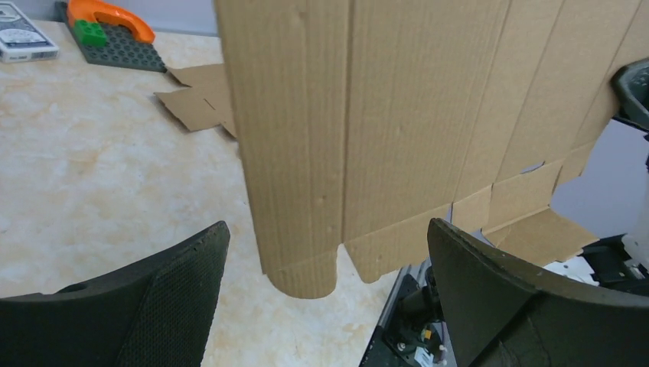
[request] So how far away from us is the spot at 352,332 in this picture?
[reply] ~52.2 centimeters
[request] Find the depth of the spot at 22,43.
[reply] ~42.4 centimeters
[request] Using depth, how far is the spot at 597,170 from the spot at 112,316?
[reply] ~85.4 centimeters
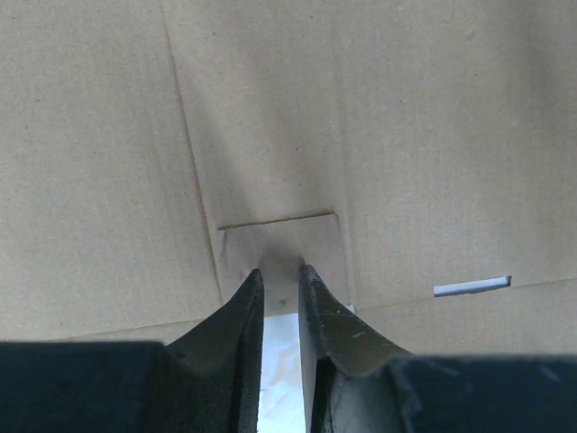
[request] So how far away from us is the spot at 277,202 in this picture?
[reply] ~14.6 centimeters
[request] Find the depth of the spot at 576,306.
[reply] ~16.3 centimeters
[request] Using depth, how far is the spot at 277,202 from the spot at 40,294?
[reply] ~9.5 centimeters
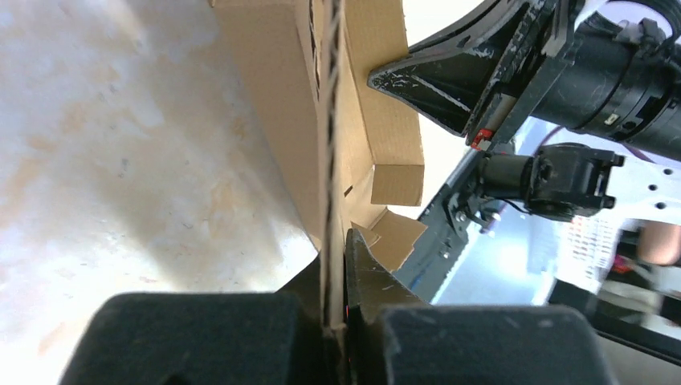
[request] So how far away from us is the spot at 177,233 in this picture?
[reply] ~21.7 centimeters
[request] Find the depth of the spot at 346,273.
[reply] ~9.8 centimeters
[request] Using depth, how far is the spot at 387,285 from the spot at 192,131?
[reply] ~17.4 centimeters
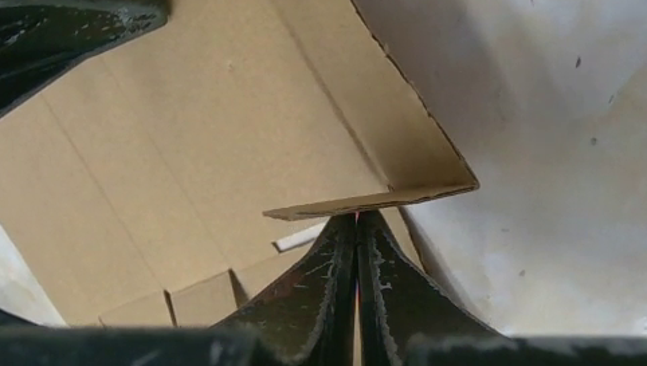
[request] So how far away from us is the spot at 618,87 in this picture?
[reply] ~11.3 centimeters
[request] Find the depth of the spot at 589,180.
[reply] ~12.6 centimeters
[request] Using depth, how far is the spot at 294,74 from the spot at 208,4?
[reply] ~3.6 centimeters
